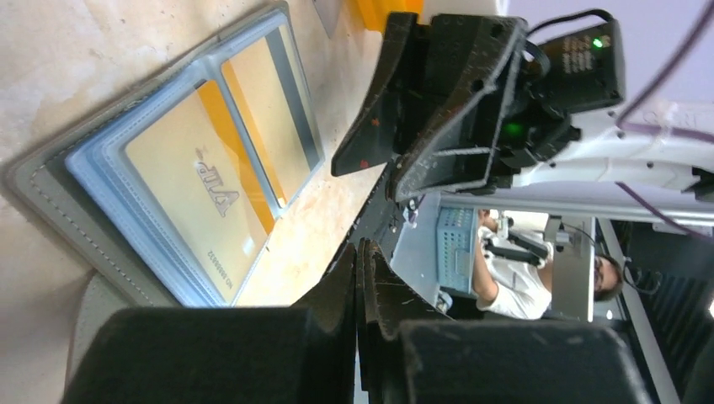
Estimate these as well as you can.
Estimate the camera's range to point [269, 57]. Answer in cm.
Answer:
18.6 centimeters
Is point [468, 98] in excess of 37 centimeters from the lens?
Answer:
No
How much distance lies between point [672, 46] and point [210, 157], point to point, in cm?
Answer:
78.4 centimeters
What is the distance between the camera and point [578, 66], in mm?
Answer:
256 millimeters
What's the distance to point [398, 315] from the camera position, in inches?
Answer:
3.1 inches
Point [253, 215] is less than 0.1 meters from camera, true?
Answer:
No
